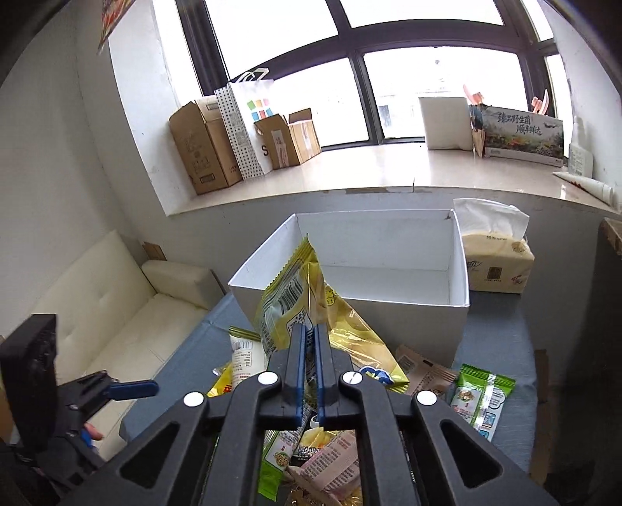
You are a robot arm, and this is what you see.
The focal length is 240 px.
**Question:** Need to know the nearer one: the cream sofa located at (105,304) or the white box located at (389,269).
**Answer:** The white box.

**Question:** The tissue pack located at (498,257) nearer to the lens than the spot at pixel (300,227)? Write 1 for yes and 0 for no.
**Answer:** 1

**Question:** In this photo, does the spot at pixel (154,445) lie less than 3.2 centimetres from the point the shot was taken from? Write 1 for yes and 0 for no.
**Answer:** 0

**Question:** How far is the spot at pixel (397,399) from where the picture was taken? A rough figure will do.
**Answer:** About 7 centimetres.

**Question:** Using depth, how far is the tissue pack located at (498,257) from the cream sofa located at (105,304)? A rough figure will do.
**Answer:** About 149 centimetres.

